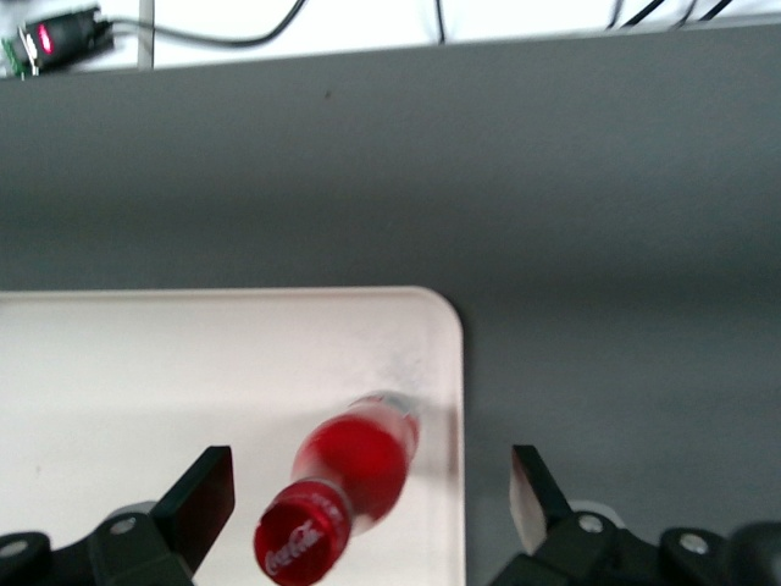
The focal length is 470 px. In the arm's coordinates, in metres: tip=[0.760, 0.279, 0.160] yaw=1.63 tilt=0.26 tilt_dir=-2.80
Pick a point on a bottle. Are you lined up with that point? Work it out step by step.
Bottle: at (350, 464)
Spot straight below the gripper: (387, 423)
Gap right in the picture ≈ -0.012 m
Gap up in the picture ≈ -0.011 m
Picture right, in the arm's axes = (cos(yaw), sin(yaw)) = (cos(1.63), sin(1.63)) = (-0.059, 0.998)
Picture up, in the arm's axes = (-sin(yaw), cos(yaw)) = (-0.998, -0.059)
Move = gap right * picture right + gap up * picture up = -0.012 * (-0.059, 0.998) + (-0.011) * (-0.998, -0.059) = (0.012, -0.011) m
Goal = tip + move = (0.760, 0.279) + (0.012, -0.011) = (0.772, 0.268) m
Length of the move = sqrt(0.012^2 + (-0.011)^2) = 0.016 m
Lined up (within 0.02 m)? 0.016 < 0.02, so yes
